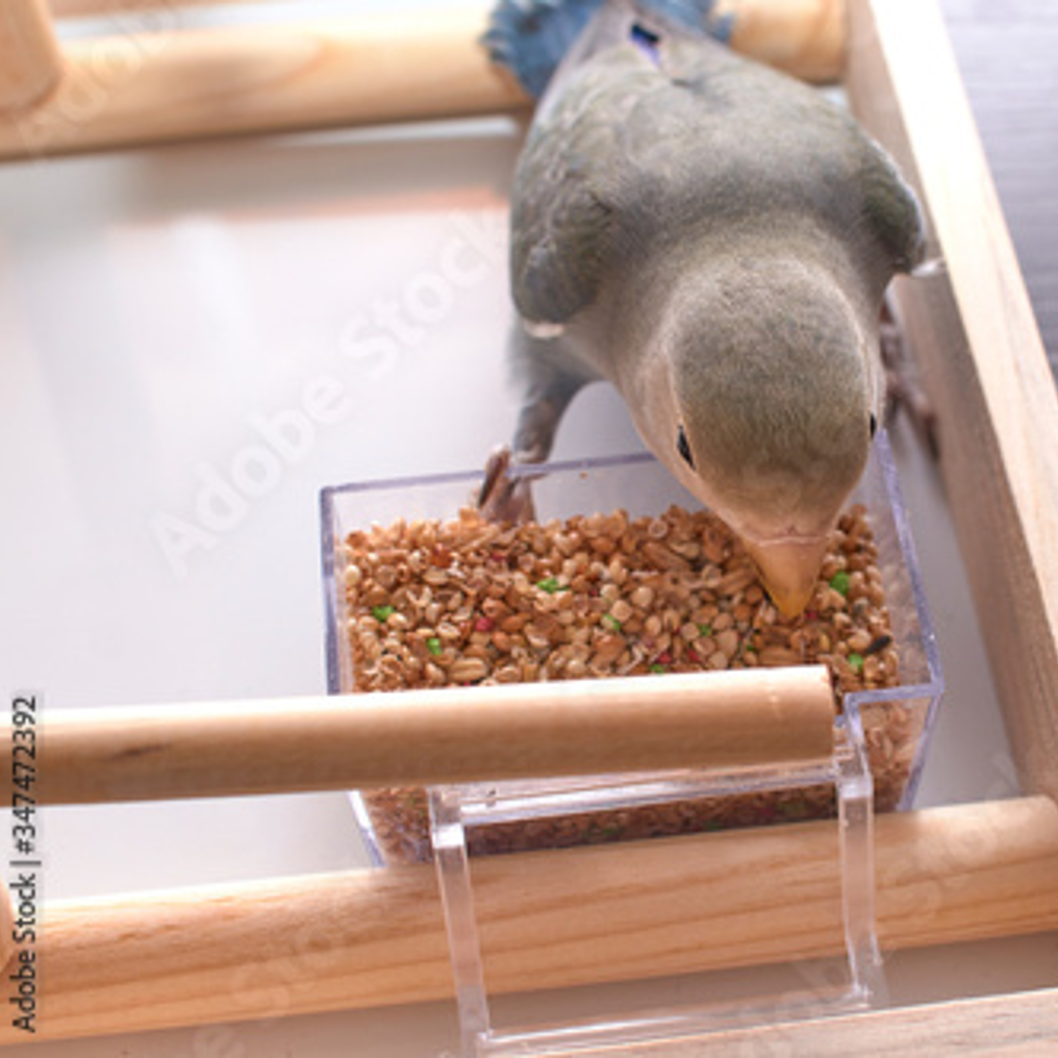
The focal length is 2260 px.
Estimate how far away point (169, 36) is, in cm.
32.9
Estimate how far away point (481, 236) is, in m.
0.323
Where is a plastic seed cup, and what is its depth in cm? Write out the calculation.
Position in the image: (659, 818)
Opposite edges: (328, 633), (938, 684)
Size in the image = √((938 - 328)² + (684 - 633)²) = 612 px
Physical size ≈ 7.0 cm
Depth = focal length · physical size / size in the image = 2260 · 7.0 / 612 = 25.8 cm
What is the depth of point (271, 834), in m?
0.266
